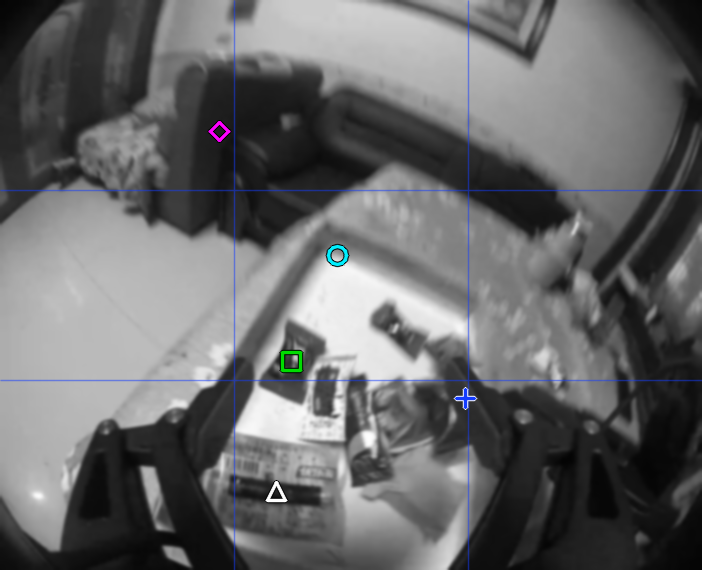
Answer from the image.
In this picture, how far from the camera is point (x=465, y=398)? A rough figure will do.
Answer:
about 4 in
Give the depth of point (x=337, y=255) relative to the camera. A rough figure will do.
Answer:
about 12 in
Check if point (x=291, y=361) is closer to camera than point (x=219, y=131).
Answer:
yes
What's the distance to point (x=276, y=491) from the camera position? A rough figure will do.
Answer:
about 5 in
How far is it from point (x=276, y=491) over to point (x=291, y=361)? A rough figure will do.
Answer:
about 4 in
